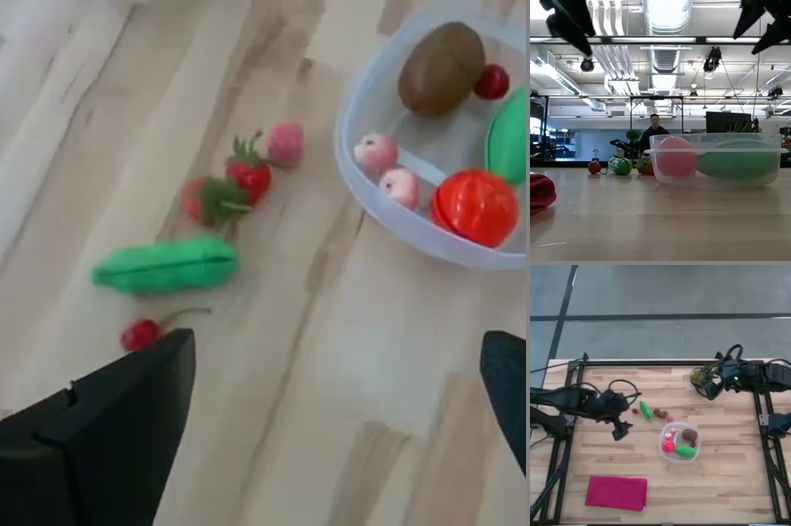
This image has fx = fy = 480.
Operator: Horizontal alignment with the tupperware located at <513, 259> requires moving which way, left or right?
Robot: right
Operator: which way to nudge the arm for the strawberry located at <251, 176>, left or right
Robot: left
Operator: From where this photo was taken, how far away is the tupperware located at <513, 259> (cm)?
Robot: around 27.6 centimeters
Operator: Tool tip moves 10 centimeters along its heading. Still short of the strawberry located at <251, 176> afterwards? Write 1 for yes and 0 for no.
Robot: 1
